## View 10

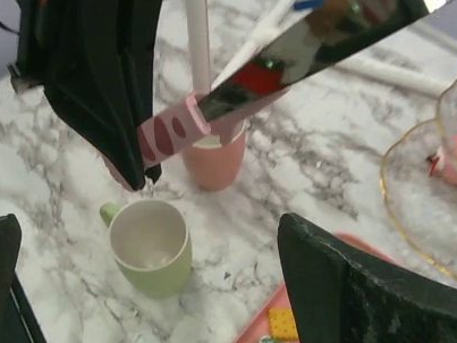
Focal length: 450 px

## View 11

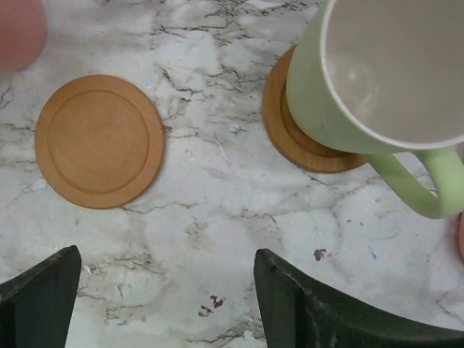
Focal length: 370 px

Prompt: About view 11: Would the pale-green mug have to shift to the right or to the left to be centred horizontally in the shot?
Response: left

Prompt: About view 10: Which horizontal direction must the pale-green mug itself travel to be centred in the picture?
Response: right

